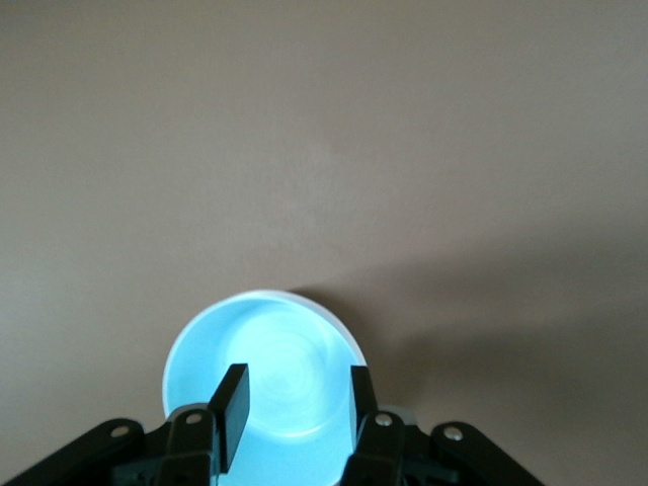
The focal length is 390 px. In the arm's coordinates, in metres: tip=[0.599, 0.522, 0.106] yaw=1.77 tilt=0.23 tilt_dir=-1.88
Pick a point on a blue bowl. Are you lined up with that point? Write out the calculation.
Blue bowl: pixel (298, 349)
Spot straight below the gripper: (333, 341)
Gap right in the picture ≈ -0.023 m
Gap up in the picture ≈ -0.008 m
Picture right, in the arm's axes = (cos(yaw), sin(yaw)) = (cos(1.77), sin(1.77)) = (-0.198, 0.980)
Picture up, in the arm's axes = (-sin(yaw), cos(yaw)) = (-0.980, -0.198)
Move = gap right * picture right + gap up * picture up = -0.023 * (-0.198, 0.980) + (-0.008) * (-0.980, -0.198) = (0.012, -0.021) m
Goal = tip + move = (0.599, 0.522) + (0.012, -0.021) = (0.611, 0.501) m
Length of the move = sqrt(0.012^2 + (-0.021)^2) = 0.024 m
Lined up (within 0.02 m)? 0.024 >= 0.02, so no
